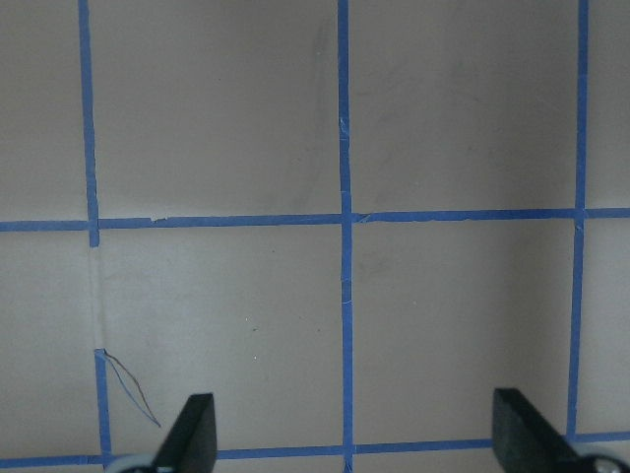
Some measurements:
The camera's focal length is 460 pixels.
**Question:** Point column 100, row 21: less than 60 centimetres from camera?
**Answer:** yes

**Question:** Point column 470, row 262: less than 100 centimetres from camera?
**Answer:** yes

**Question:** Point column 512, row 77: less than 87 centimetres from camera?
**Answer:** yes

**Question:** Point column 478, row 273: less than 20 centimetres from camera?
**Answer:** no

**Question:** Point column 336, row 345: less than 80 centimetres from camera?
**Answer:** yes

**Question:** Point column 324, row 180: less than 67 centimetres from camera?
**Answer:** yes

